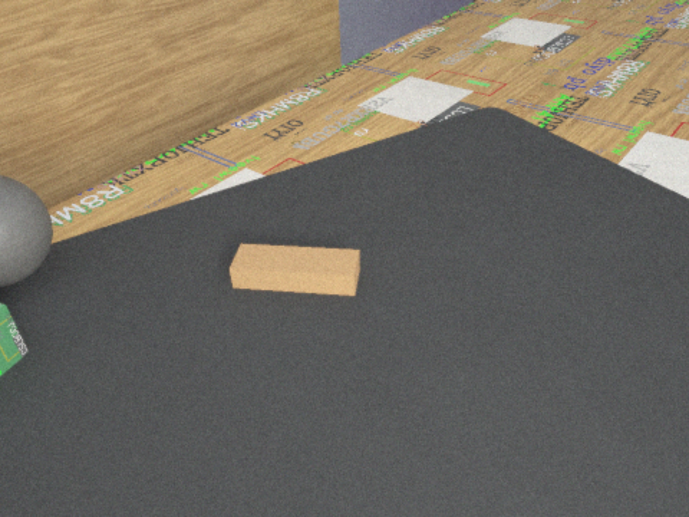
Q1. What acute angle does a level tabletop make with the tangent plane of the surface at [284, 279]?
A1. approx. 88 degrees

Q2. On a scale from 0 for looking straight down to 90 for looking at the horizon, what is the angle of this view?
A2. approx. 53 degrees

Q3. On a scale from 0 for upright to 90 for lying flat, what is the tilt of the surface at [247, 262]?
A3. approx. 89 degrees

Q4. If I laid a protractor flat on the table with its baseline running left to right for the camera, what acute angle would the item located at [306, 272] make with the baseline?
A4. approx. 8 degrees

